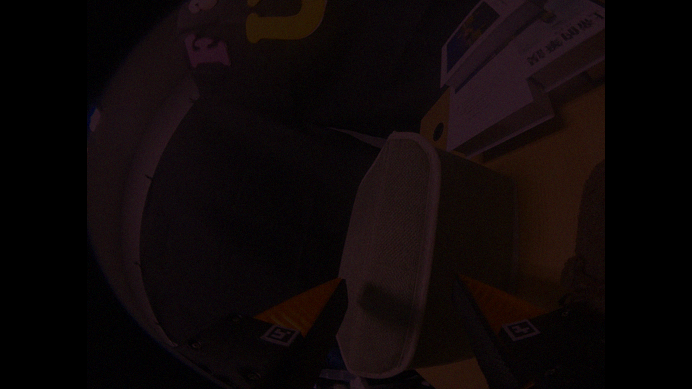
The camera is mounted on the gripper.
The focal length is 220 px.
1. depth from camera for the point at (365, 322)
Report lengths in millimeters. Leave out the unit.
142
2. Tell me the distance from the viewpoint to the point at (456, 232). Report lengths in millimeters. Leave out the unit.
177
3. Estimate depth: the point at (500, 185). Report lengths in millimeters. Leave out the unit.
206
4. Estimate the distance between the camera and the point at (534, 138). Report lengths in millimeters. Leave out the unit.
186
